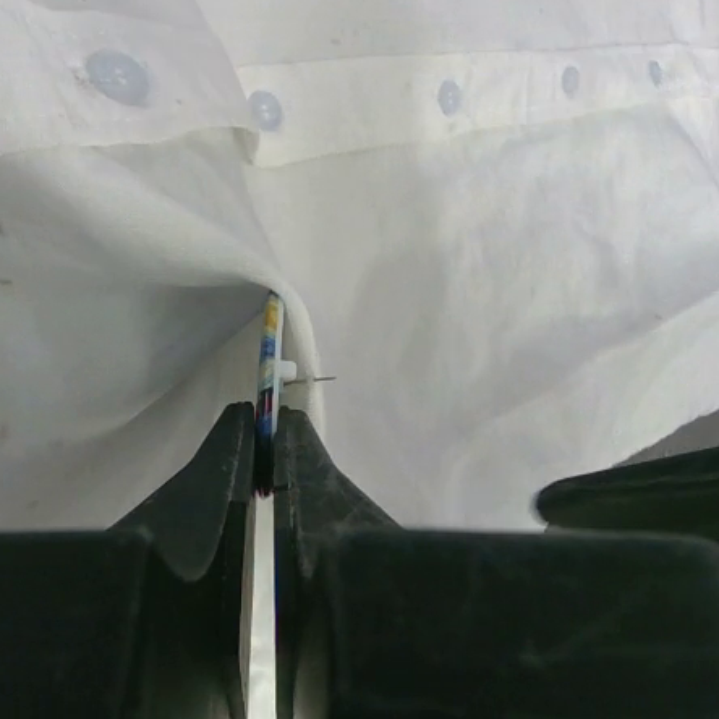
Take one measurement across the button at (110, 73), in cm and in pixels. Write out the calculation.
True size: about 1.4 cm
Edges: (84, 65), (150, 87)
Apparent size = sqrt((150 - 84)^2 + (87 - 65)^2) = 70 px
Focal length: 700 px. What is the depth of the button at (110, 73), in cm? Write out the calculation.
Depth = focal length * true size / apparent size = 700 * 1.4 / 70 = 14.0 cm
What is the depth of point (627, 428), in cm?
34.1
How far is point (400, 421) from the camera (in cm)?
25.1
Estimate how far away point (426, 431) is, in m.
0.260
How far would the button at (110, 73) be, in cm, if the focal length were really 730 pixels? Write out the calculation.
Depth = focal length * true size / apparent size = 730 * 1.4 / 70 = 14.6 cm
